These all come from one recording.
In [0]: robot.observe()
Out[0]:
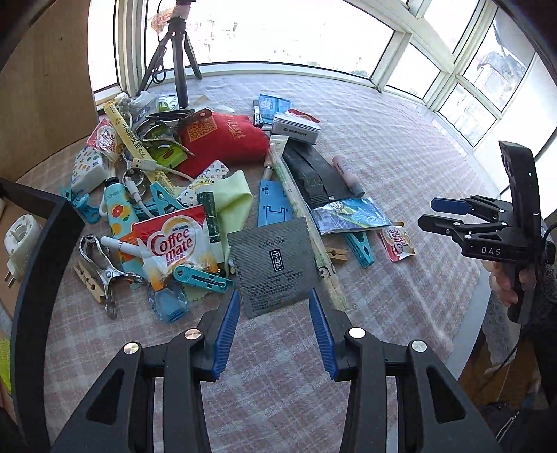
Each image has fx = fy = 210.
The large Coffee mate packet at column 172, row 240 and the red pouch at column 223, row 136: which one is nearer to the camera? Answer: large Coffee mate packet
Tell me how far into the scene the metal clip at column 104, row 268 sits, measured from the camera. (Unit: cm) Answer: 14.6
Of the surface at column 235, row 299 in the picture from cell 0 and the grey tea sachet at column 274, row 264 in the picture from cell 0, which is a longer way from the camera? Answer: grey tea sachet at column 274, row 264 in the picture from cell 0
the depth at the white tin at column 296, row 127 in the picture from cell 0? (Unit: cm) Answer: 26.3
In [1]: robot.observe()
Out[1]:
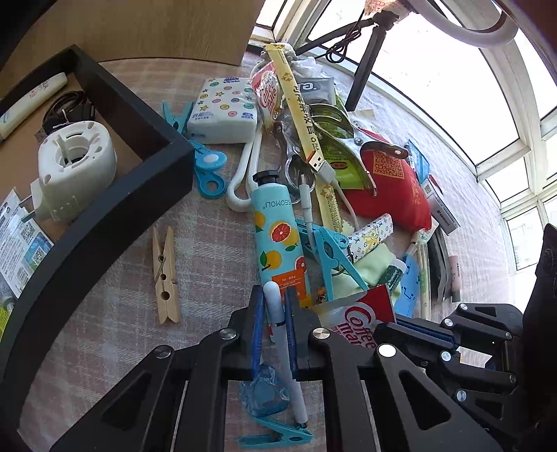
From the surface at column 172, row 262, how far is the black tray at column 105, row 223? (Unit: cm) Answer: 4.9
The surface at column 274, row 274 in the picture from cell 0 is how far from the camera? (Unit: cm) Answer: 17.9
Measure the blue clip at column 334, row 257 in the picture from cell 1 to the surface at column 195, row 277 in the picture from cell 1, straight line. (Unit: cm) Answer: 8.9
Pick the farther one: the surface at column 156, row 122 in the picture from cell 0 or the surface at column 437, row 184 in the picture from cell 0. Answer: surface at column 437, row 184 in the picture from cell 0
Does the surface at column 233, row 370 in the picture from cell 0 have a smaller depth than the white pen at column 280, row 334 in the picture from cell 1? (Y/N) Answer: N
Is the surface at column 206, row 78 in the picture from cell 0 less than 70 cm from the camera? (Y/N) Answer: Y
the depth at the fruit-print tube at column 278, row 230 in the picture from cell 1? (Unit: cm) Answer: 13.0
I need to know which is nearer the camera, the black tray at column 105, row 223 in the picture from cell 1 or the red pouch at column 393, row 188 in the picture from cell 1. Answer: black tray
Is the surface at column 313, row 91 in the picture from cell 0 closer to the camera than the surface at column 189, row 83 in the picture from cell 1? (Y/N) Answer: N
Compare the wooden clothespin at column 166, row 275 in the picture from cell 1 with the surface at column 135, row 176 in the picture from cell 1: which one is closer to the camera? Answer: surface at column 135, row 176 in the picture from cell 1
